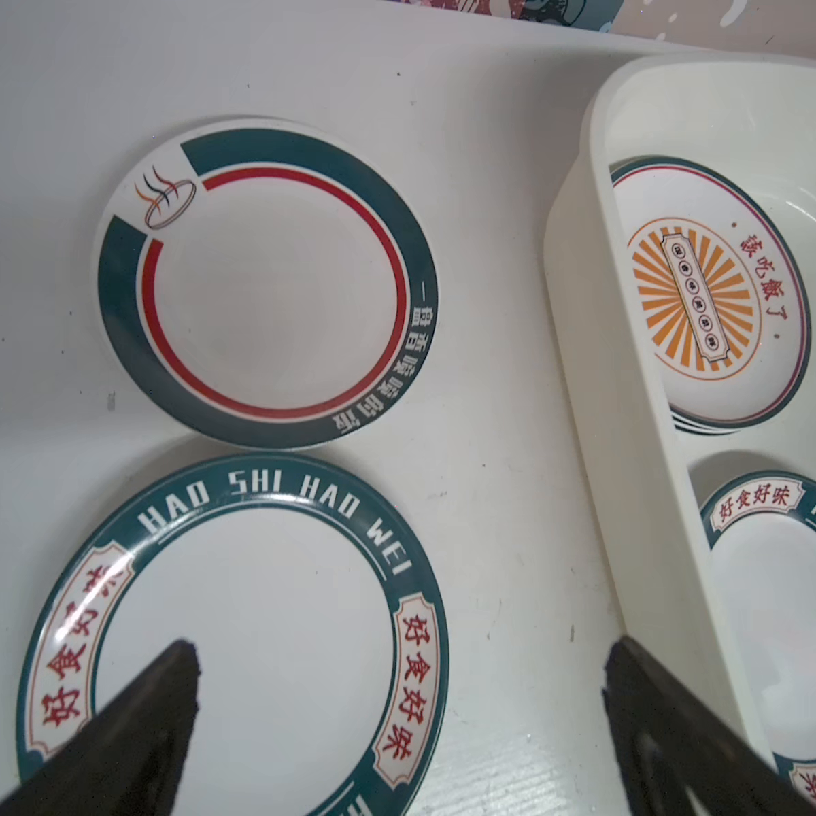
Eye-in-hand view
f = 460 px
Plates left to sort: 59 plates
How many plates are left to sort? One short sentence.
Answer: There are 59 plates left to sort.
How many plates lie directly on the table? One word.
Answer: Two
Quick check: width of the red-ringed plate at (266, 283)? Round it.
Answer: 18 cm
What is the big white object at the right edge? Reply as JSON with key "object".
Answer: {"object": "tub"}
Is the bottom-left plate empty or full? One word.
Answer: Empty
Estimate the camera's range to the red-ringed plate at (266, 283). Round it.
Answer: 26 cm
